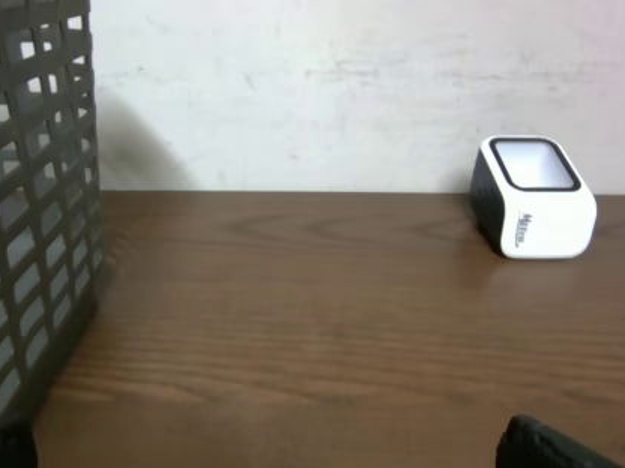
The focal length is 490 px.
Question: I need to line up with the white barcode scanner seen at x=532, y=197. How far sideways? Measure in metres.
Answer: right by 0.248 metres

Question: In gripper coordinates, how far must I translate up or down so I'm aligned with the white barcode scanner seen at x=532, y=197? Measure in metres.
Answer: down by 0.063 metres

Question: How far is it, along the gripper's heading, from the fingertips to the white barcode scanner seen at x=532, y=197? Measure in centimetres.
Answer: approximately 36.2 centimetres

